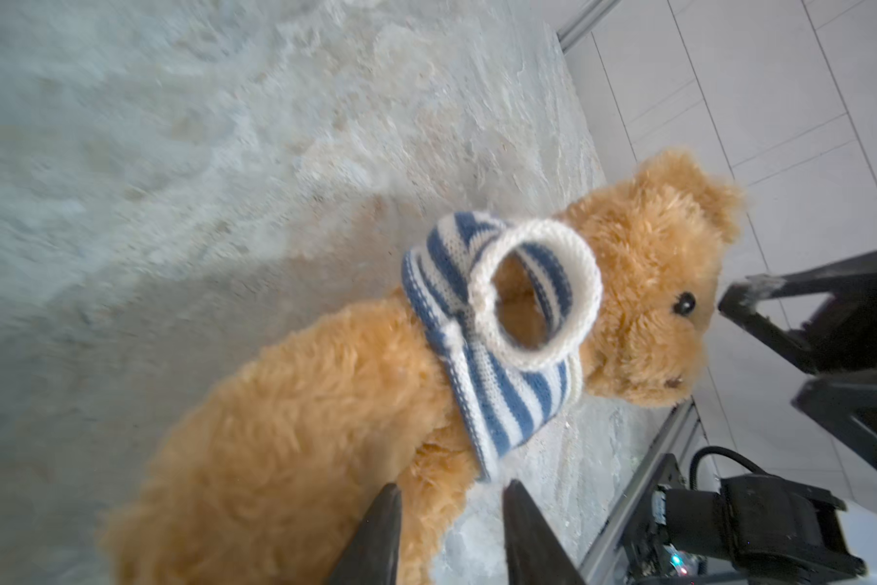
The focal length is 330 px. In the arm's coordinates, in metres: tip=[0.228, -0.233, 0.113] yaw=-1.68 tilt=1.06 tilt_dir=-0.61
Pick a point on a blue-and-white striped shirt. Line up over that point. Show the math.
Blue-and-white striped shirt: pixel (505, 395)
Going straight down, the gripper lands at: (314, 486)
Offset right in the image ≈ 0.023 m
Offset up in the image ≈ 0.030 m
Image right, in the arm's axes = (cos(yaw), sin(yaw)) = (cos(-1.68), sin(-1.68)) = (-0.109, -0.994)
Image up, in the arm's axes = (-sin(yaw), cos(yaw)) = (0.994, -0.109)
Move = offset right · image right + offset up · image up = 0.023 · (-0.109, -0.994) + 0.030 · (0.994, -0.109) = (0.027, -0.026) m
Target = tip + move = (0.228, -0.233) + (0.027, -0.026) = (0.255, -0.259) m
Length of the move = √(0.027² + (-0.026)²) = 0.037 m
Lined up already (within 0.02 m)? 0.037 ≥ 0.02, so no
